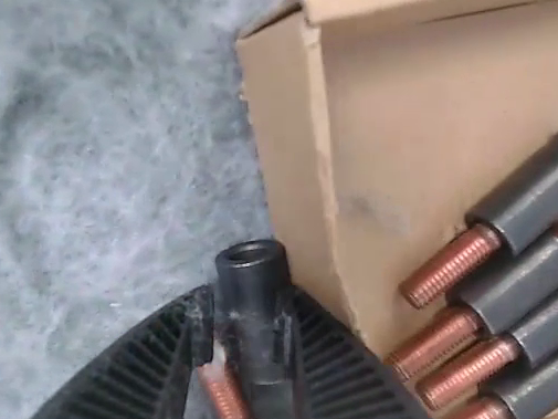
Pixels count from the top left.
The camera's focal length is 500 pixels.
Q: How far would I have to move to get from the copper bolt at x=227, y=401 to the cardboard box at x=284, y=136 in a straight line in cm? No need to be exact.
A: approx. 7 cm
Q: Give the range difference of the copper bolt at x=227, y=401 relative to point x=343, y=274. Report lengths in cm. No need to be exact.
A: approx. 2 cm
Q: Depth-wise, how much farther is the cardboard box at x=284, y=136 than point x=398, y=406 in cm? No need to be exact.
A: approx. 2 cm
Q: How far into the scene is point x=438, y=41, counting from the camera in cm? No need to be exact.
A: approx. 15 cm
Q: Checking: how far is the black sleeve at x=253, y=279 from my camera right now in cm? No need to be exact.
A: approx. 12 cm
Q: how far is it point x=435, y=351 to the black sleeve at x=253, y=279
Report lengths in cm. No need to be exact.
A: approx. 7 cm
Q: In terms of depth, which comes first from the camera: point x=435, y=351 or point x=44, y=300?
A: point x=44, y=300
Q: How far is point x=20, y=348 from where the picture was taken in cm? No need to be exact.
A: approx. 12 cm
